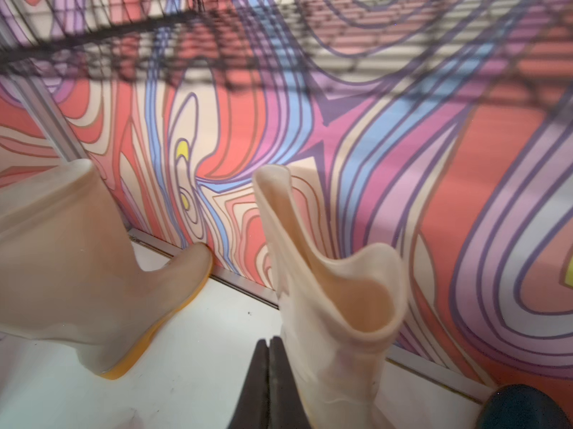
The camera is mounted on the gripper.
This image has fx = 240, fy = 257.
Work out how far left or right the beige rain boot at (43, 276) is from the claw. 23 centimetres left.
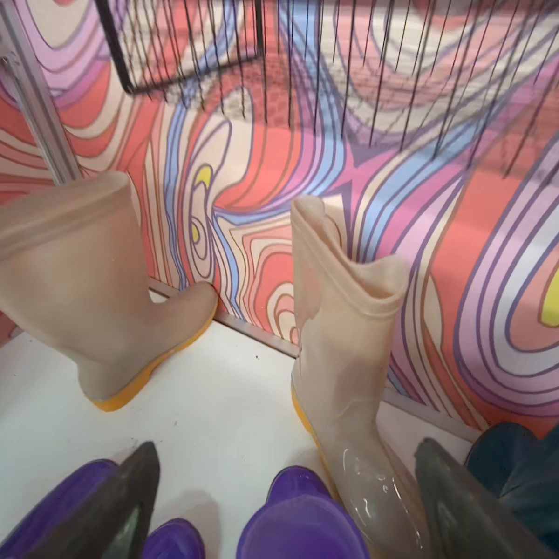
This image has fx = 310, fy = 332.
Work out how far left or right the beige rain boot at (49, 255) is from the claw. 23 centimetres left.
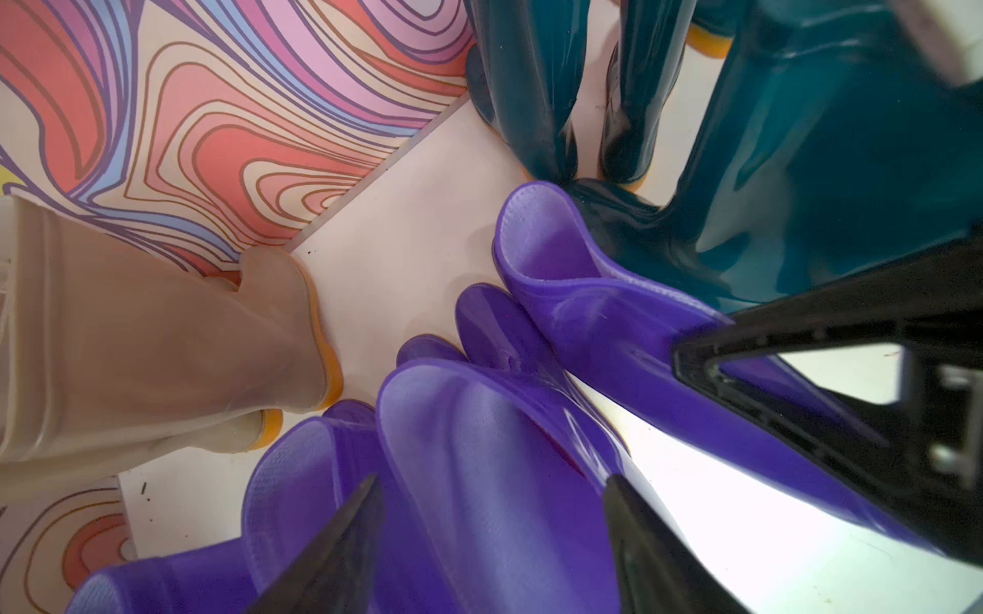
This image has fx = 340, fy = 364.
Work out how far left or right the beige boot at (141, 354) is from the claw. 24 centimetres left.
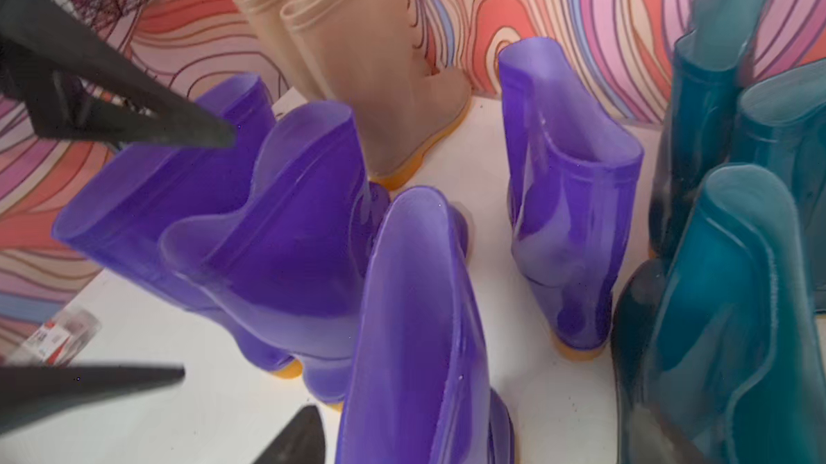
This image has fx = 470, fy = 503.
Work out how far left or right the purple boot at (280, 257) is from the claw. 14 centimetres left.
